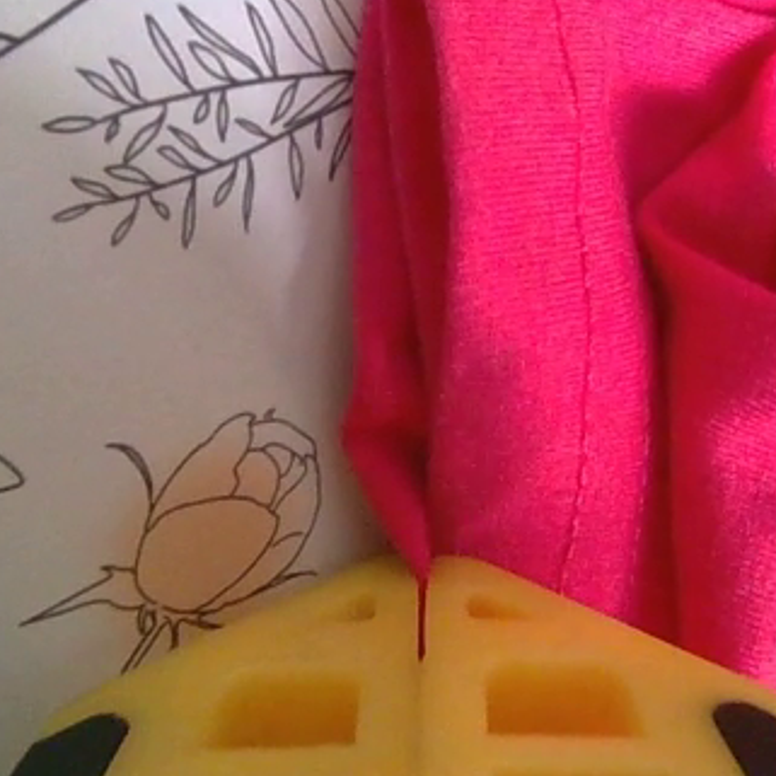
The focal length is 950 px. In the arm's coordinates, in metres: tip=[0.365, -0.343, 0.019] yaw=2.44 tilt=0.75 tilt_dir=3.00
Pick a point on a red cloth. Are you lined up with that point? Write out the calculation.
Red cloth: at (760, 139)
Spot straight below the gripper: (404, 597)
Error right in the image ≈ 0.029 m
Error up in the image ≈ 0.046 m
Image right, in the arm's axes = (cos(yaw), sin(yaw)) = (cos(2.44), sin(2.44)) = (-0.764, 0.645)
Image up, in the arm's axes = (-sin(yaw), cos(yaw)) = (-0.645, -0.764)
Move = error right × image right + error up × image up = 0.029 × (-0.764, 0.645) + 0.046 × (-0.645, -0.764) = (-0.052, -0.016) m
New position = tip + move = (0.365, -0.343) + (-0.052, -0.016) = (0.313, -0.359) m
Length of the move = √((-0.052)² + (-0.016)²) = 0.054 m
Lined up (within 0.02 m)? 0.054 ≥ 0.02, so no
